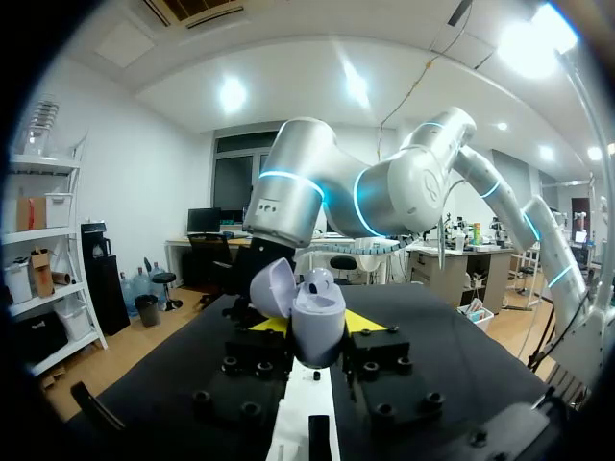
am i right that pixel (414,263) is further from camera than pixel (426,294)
Yes
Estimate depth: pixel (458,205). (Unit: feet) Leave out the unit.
8.4
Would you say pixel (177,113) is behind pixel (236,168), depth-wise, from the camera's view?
No
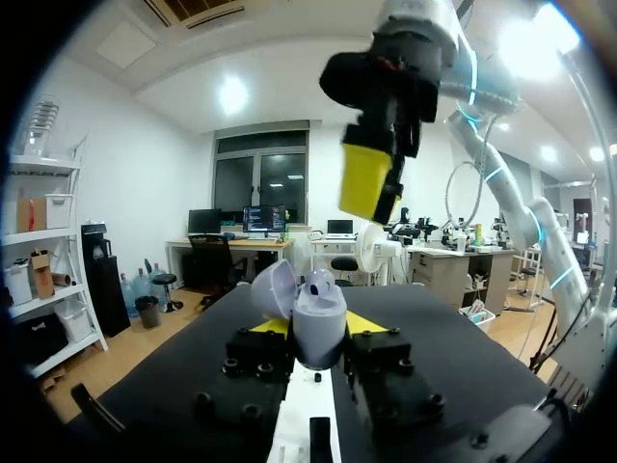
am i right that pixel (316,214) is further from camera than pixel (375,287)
Yes
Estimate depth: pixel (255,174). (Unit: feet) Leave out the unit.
10.1
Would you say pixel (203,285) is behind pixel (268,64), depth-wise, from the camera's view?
Yes
